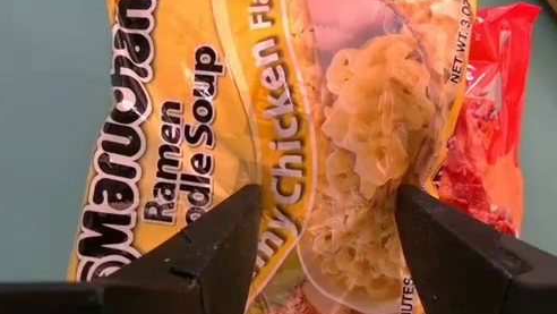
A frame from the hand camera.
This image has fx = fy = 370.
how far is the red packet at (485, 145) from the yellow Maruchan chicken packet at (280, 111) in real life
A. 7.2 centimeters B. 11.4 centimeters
A.

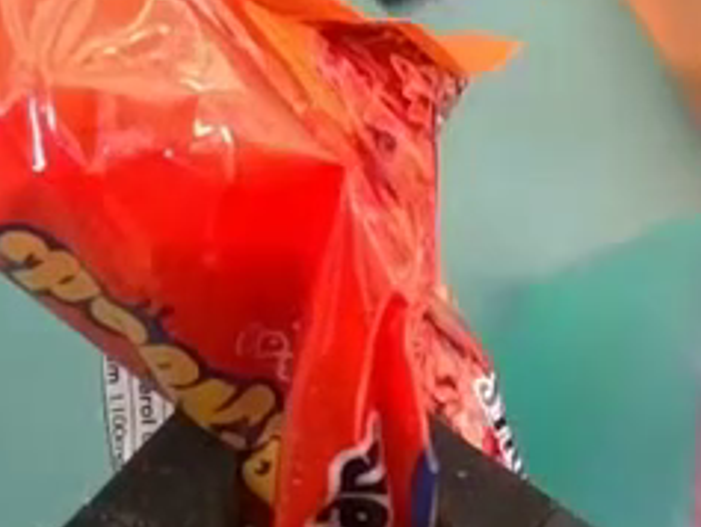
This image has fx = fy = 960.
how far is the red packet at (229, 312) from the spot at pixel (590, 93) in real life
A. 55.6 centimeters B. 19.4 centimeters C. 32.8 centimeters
C.

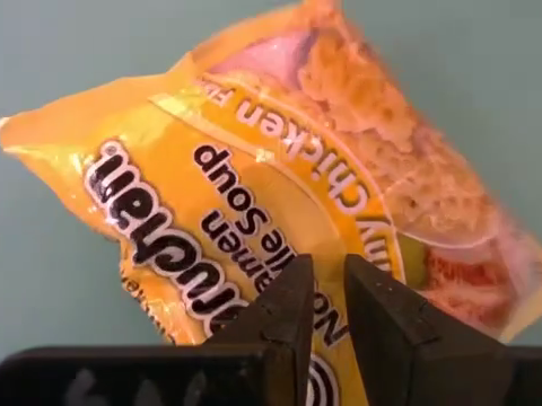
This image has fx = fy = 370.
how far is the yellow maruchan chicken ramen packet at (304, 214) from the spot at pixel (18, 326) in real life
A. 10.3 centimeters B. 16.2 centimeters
A.

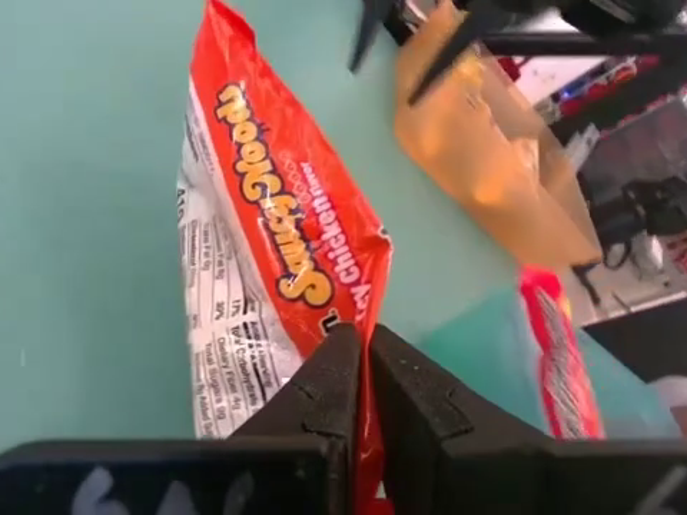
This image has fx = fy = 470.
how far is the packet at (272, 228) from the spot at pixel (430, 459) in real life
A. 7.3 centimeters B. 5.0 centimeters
A.

